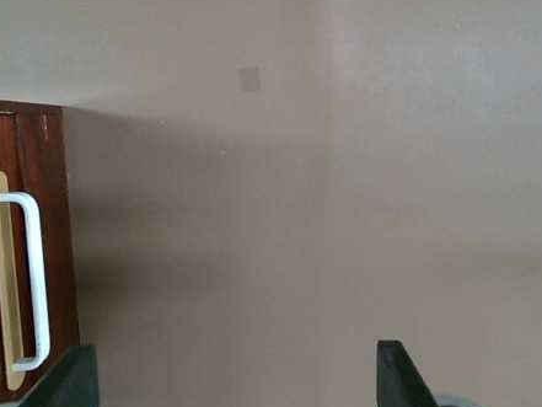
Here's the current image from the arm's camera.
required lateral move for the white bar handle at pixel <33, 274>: left
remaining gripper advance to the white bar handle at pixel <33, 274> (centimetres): 27
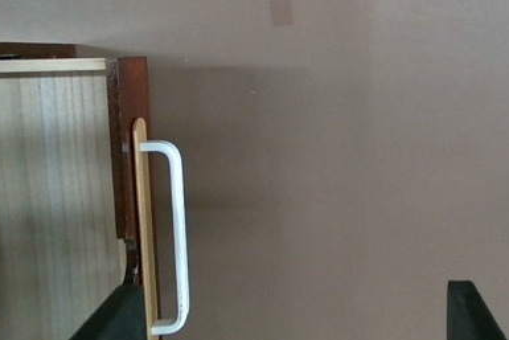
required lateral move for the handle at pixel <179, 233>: left
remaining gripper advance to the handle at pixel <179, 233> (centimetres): 26
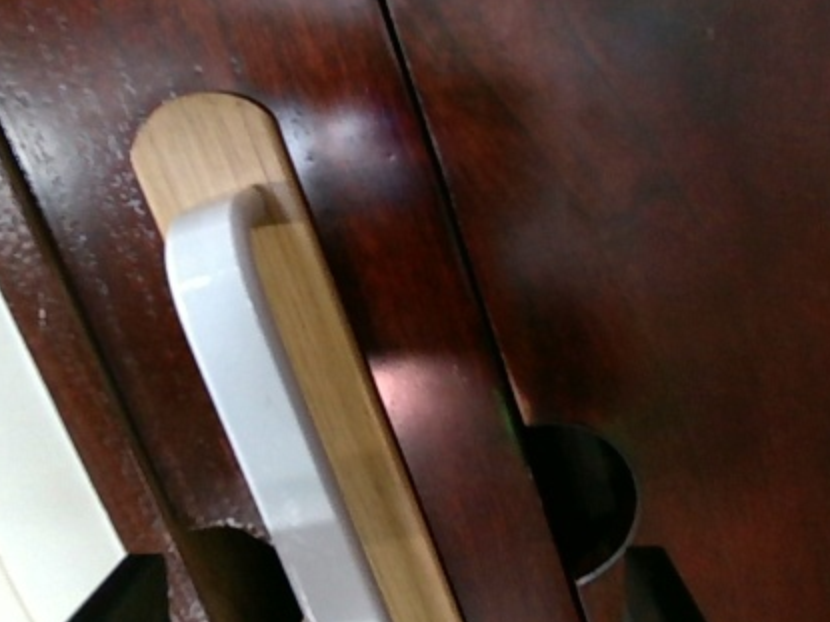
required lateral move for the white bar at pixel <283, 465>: left
